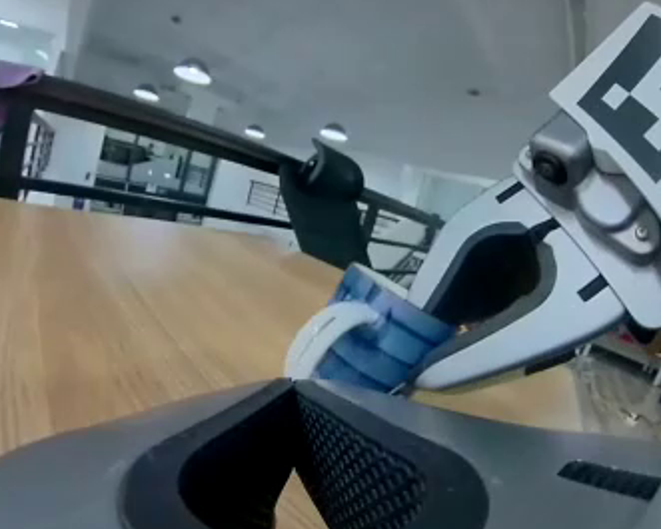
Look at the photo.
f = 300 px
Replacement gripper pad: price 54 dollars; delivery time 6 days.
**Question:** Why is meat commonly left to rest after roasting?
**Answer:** Resting allows the juices to redistribute, so the meat stays moister when it is carved.

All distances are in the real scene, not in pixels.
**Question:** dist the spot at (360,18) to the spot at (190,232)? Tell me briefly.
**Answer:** About 3.87 metres.

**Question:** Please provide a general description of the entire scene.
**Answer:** The photo shows a wooden table in an indoor space, with a dark gripper at the bottom edge and a white gripper bearing a black-and-white marker on the right. A blue mug with a white handle is tilted near the white gripper. A dark chair, black railings and several ceiling lamps are visible in the background.

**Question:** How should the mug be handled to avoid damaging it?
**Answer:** It should be gripped firmly but gently and lowered slowly onto the table so that it does not fall or strike the surface.

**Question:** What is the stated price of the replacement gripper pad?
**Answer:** The stated price of the replacement gripper pad is 54 dollars.

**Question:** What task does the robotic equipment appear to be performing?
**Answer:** A gripper appears to be grasping or moving an item of drinkware at a table.

